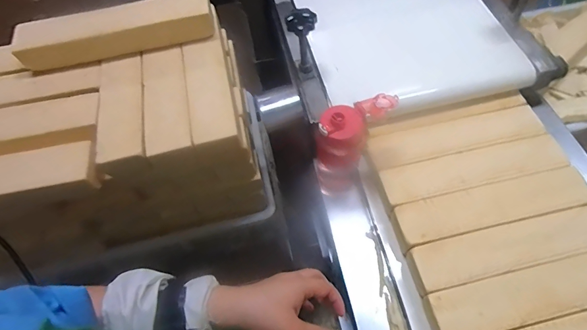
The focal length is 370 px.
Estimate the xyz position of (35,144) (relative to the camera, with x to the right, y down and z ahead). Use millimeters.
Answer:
(-434, -35, 638)

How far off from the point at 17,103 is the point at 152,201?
0.293m

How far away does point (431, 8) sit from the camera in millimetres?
883

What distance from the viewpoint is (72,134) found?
638mm

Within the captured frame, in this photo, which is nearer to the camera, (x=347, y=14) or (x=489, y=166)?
(x=489, y=166)

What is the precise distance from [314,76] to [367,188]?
0.252 m

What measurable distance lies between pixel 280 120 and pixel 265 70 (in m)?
0.496

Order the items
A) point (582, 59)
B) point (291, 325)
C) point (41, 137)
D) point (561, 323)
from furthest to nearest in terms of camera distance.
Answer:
point (582, 59) → point (41, 137) → point (561, 323) → point (291, 325)

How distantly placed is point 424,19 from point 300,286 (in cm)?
74.3

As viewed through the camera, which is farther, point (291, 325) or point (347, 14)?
point (347, 14)

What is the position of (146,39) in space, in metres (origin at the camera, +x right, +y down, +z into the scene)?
(-0.278, -0.239, 0.706)

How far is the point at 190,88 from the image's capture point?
2.179 feet

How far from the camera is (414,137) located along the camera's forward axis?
73.1 centimetres

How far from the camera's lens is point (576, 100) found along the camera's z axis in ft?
2.858

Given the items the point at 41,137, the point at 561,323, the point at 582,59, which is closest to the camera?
the point at 561,323

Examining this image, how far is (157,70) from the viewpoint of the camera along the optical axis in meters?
0.699

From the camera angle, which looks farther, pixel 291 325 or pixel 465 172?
pixel 465 172

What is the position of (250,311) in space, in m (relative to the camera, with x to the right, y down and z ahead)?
(-0.047, 0.160, 0.409)

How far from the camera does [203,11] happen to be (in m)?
0.693

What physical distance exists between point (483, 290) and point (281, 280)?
35.5 cm

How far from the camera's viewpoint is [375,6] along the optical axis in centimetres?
92.6

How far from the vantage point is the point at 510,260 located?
601 millimetres

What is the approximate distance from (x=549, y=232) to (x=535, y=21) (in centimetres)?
68.0
